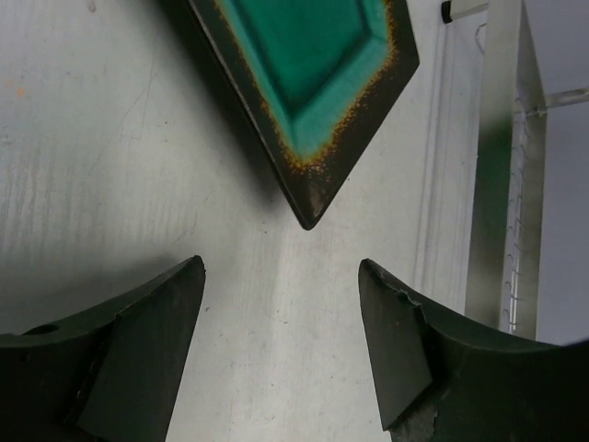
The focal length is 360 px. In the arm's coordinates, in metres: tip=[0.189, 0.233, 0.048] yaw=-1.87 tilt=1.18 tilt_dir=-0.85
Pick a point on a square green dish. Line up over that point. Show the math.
Square green dish: at (317, 69)
Where the gripper would land: (221, 261)
Offset right in the image: about 0.056 m
Offset up in the image: about 0.109 m
Image right, in the arm's axes = (cos(yaw), sin(yaw)) = (cos(-1.87), sin(-1.87)) = (-0.295, -0.956)
Image up, in the arm's axes = (-sin(yaw), cos(yaw)) = (0.956, -0.295)
Move = offset right * image right + offset up * image up = 0.056 * (-0.295, -0.956) + 0.109 * (0.956, -0.295) = (0.088, -0.086) m
Target = tip + move = (0.189, 0.233) + (0.088, -0.086) = (0.277, 0.147) m
Distance to move = sqrt(0.088^2 + (-0.086)^2) = 0.123 m
Already lined up (within 0.02 m)? 0.123 >= 0.02, so no
